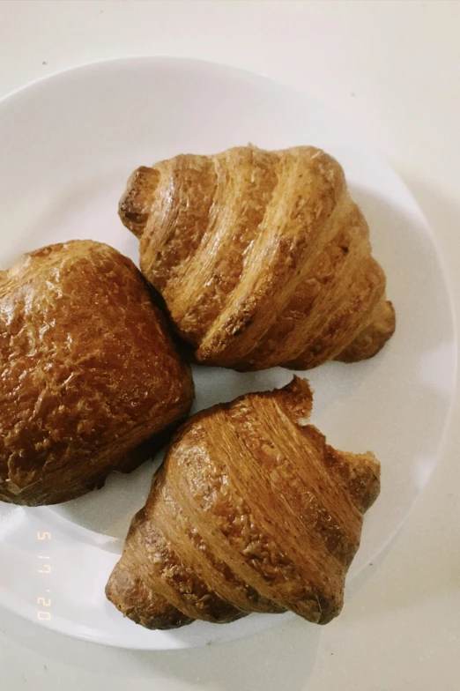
[request] what is distance of the baked croissant at pixel column 259, row 257 to the camera
[reply] 283 mm from the camera.
[request] From the camera's point of view, which is nearer: the surface at column 84, row 516 or the surface at column 260, row 257?
[reply] The nearer one is the surface at column 260, row 257.
[request] Which is closer: the surface at column 100, row 538, the surface at column 176, row 229?
[reply] The surface at column 176, row 229 sits closer.
[request] Give me the direct distance from the surface at column 176, row 229 to the baked croissant at pixel column 259, row 257.
[reply] Best guess: 38 mm.
[request] Measure the surface at column 84, row 516 to the surface at column 100, row 538, straight line.
[reply] Looks like 14 mm.
